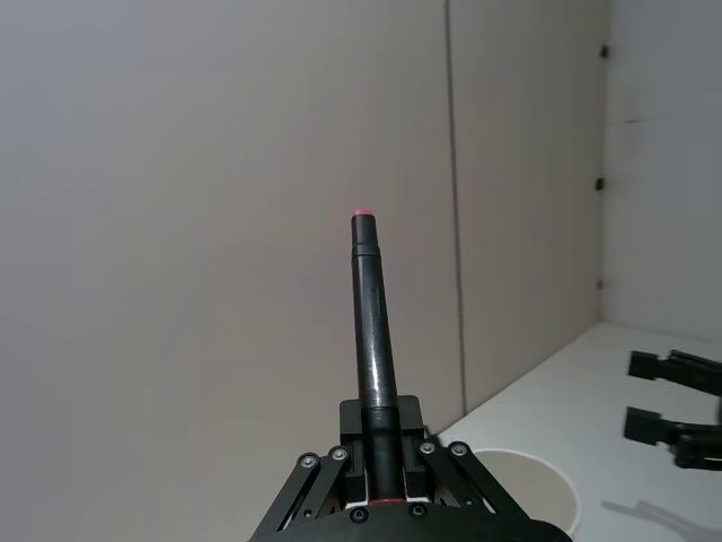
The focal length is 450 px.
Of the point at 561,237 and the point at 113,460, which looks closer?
the point at 113,460

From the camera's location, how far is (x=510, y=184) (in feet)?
1.841

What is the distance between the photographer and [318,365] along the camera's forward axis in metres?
0.390

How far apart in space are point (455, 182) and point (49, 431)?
0.413m

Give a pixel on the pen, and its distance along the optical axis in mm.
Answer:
[371, 322], 187 mm

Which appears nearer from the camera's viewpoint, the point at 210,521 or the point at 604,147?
the point at 210,521

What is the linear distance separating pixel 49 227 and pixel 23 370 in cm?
8.3

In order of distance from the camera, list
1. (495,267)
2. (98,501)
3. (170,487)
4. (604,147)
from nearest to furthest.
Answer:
(98,501)
(170,487)
(495,267)
(604,147)

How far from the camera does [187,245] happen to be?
0.304m

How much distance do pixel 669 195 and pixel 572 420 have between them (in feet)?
1.289

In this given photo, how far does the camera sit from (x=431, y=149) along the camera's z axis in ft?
1.495

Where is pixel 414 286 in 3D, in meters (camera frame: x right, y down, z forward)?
(0.053, 0.023, 0.462)

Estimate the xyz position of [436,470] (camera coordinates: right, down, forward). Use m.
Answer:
(0.025, 0.069, 0.149)

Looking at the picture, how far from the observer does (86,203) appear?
0.858ft

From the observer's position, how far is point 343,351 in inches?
16.06

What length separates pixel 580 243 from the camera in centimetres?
71.9

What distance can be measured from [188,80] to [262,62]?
0.059 m

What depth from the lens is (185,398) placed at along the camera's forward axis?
1.030ft
